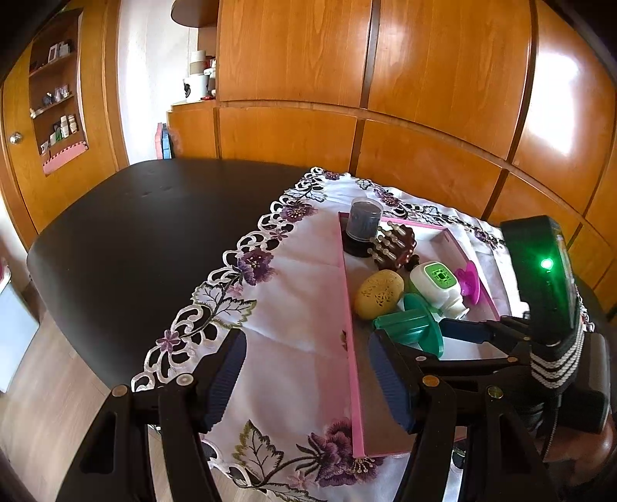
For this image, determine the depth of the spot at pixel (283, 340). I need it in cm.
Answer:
Approximately 21.8 cm.
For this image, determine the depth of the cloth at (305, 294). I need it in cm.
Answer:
Approximately 26.1 cm.
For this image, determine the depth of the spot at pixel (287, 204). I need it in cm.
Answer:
Approximately 39.2 cm.
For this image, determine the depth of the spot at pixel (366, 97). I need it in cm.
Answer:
Approximately 41.2 cm.
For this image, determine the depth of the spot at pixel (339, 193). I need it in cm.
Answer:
Approximately 44.1 cm.
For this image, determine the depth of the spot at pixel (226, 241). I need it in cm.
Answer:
Approximately 32.2 cm.
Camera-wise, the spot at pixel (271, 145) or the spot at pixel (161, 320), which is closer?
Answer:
The spot at pixel (161, 320).
